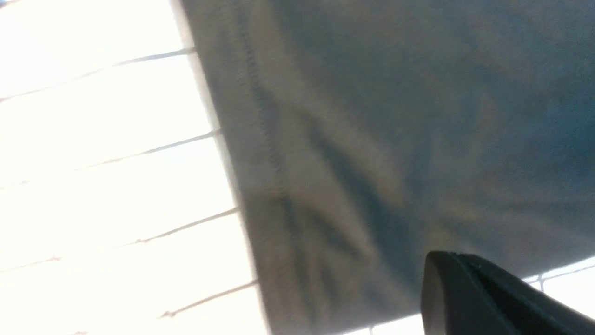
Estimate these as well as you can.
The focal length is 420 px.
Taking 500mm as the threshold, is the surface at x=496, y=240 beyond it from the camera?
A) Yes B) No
B) No
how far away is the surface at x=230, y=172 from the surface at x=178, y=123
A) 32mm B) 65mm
A) 32mm
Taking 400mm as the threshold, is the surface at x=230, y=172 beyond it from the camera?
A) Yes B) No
B) No
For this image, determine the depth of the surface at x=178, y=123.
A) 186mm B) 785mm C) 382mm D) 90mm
A) 186mm
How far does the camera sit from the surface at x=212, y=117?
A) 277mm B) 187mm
B) 187mm
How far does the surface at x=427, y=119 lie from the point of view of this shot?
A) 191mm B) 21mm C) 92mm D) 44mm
A) 191mm
